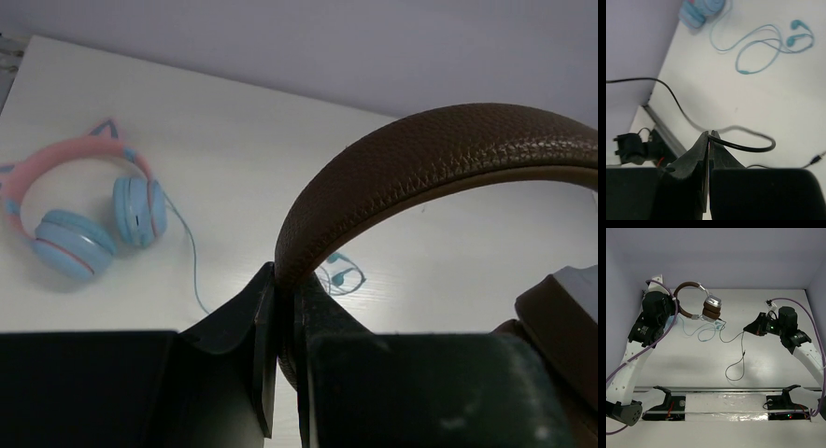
[request] Tell me whether the point at column 161, row 38 is closer to the camera than the headband at column 421, row 158. Reply YES or NO.
[reply] NO
[request] Distance of the point at column 387, row 241 from the lens (cm)?
[reply] About 59.3 centimeters.
[request] Find the depth of the point at column 404, row 180. (in cm)
[reply] 9.4 centimeters from the camera.
[request] In terms of distance to the camera, which is greater: the point at column 235, row 268 or the point at column 457, row 114?
[reply] The point at column 235, row 268 sits farther back.
